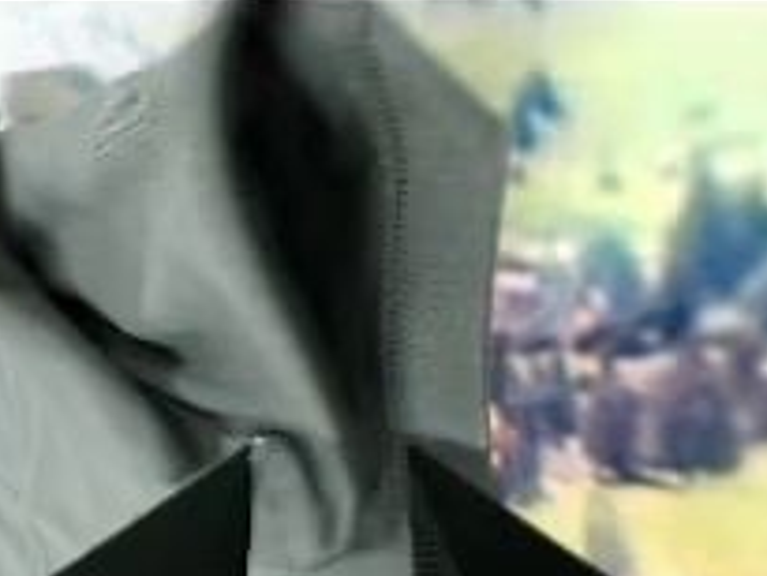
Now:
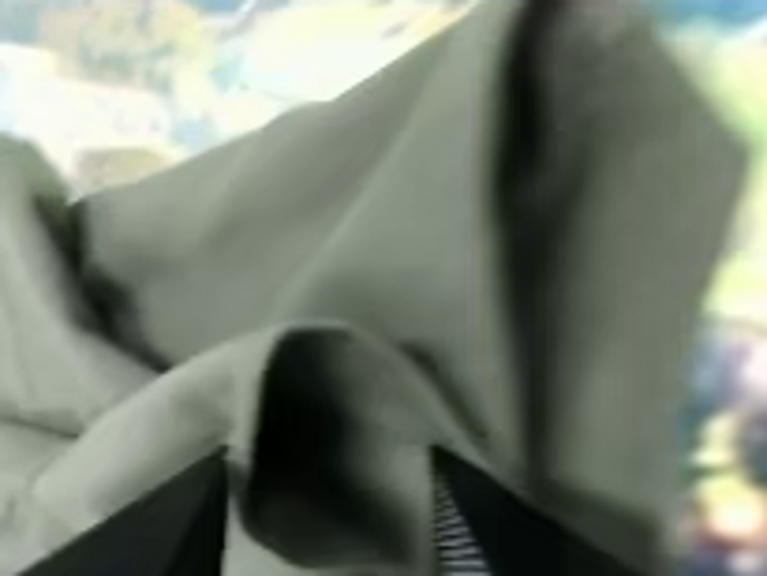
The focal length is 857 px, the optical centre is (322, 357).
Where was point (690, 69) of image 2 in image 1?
[419, 32]
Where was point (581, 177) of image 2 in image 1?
[353, 135]
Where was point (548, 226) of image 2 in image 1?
[334, 181]
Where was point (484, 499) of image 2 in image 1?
on the gripper
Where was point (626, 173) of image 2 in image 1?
[384, 131]
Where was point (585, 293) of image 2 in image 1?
[365, 241]
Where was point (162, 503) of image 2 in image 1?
on the gripper
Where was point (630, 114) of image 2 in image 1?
[381, 75]
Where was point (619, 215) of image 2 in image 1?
[382, 169]
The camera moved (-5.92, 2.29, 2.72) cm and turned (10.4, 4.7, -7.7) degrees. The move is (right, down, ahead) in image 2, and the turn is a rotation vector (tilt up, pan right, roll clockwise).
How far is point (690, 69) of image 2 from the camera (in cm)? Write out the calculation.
In image 1: (419, 32)
Lens distortion: small
With the camera's turn undone = (419, 32) rotated by (-10.4, -4.7, 7.7) degrees = (376, 212)
Shift in x = 376 - 690 = -314 px
Pixels from centre = 376 - 322 = 54 px
Depth = (focal length * move right - pixels from centre * move ahead) / shift = (857 * (-5.92) - 54 * 2.72) / (-314) = (-5073.44 - 146.88) / (-314) = -5220.32 / (-314) = 16.6 cm
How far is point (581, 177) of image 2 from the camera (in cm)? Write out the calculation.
In image 1: (353, 135)
Lens distortion: small
With the camera's turn undone = (353, 135) rotated by (-10.4, -4.7, 7.7) degrees = (301, 296)
Shift in x = 301 - 581 = -280 px
Pixels from centre = 301 - 322 = -21 px
Depth = (focal length * move right - pixels from centre * move ahead) / shift = (857 * (-5.92) - (-21) * 2.72) / (-280) = (-5073.44 - (-57.12)) / (-280) = -5016.32 / (-280) = 17.9 cm
